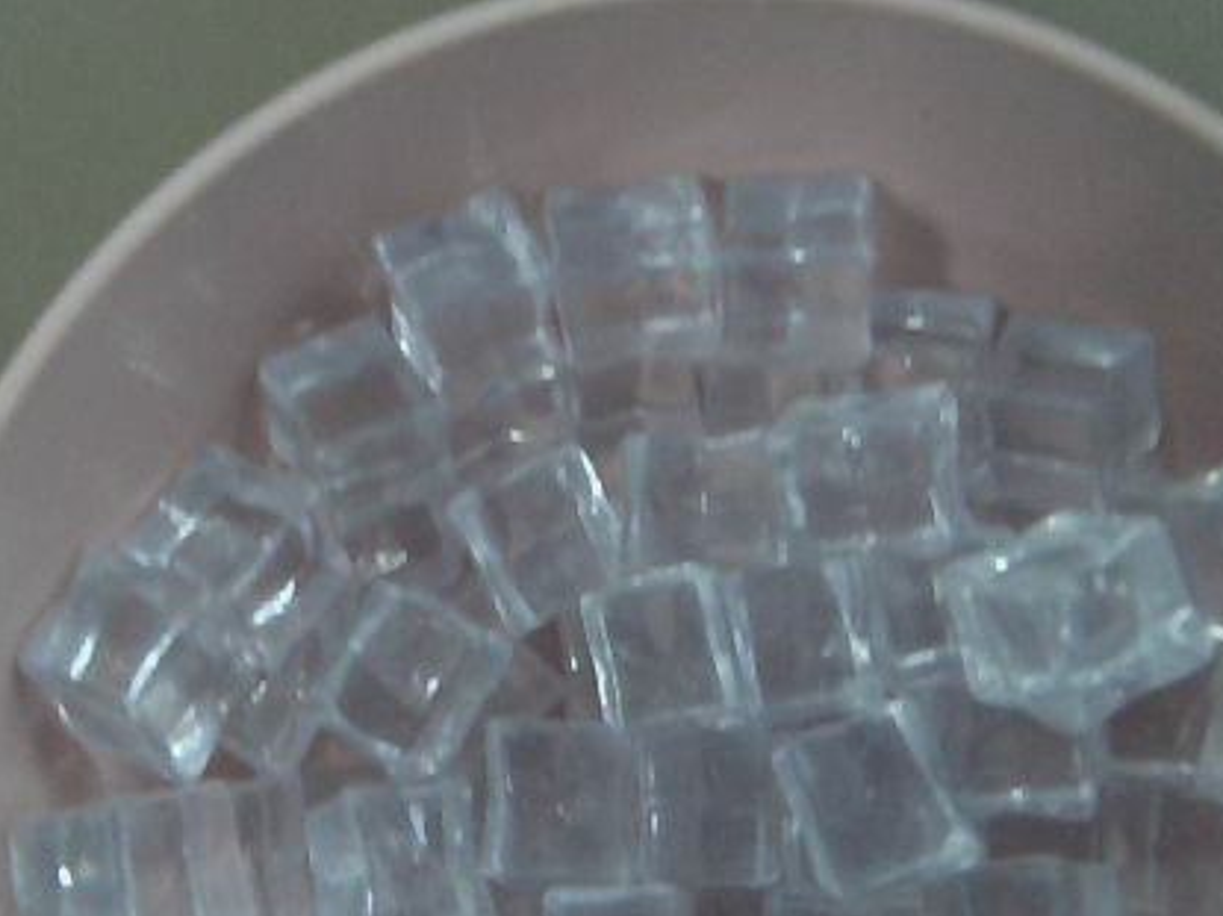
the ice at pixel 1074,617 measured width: 3.0 centimetres
